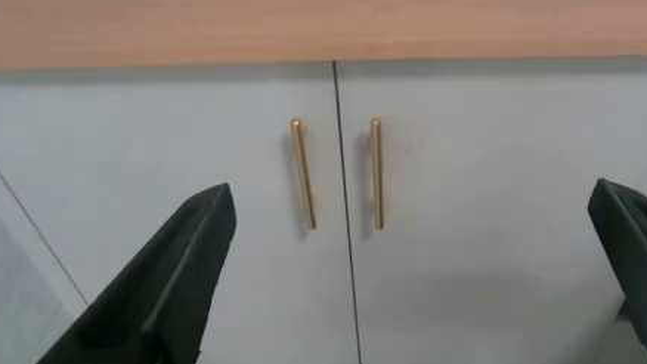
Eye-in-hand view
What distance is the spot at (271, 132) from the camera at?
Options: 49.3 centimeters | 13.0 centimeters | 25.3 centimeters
49.3 centimeters
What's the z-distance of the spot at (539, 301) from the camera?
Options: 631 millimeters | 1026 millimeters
631 millimeters
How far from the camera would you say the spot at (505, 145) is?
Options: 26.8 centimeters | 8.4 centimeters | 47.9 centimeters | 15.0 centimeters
47.9 centimeters
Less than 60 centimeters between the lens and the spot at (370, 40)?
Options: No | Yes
Yes
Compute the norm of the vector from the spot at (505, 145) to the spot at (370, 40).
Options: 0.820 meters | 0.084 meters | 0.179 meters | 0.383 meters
0.179 meters
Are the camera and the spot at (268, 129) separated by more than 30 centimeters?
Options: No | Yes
Yes
